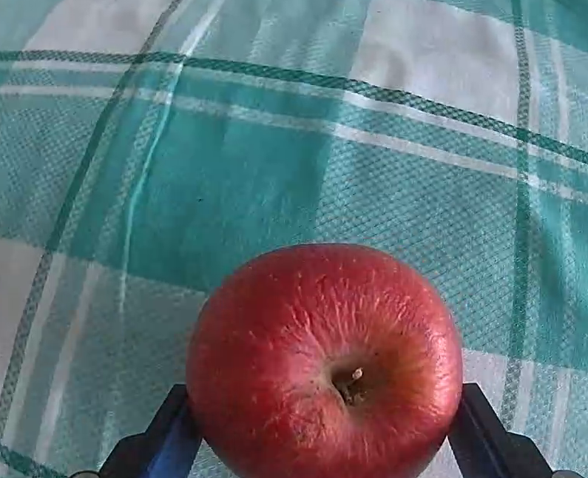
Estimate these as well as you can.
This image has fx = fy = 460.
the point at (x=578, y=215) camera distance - 16.2 centimetres
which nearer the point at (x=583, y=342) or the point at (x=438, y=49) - the point at (x=583, y=342)
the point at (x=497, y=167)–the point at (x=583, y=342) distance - 7.7 centimetres
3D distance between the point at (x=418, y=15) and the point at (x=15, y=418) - 24.9 centimetres
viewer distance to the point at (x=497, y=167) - 16.9 centimetres
